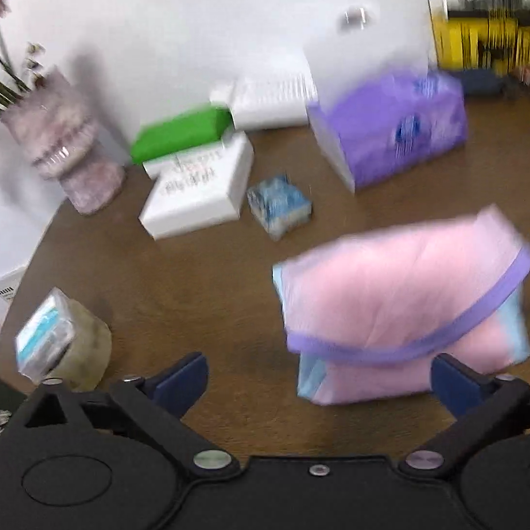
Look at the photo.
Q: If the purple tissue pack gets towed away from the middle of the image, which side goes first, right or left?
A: Right.
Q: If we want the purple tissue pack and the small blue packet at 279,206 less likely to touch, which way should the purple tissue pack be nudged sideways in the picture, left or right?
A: Right.
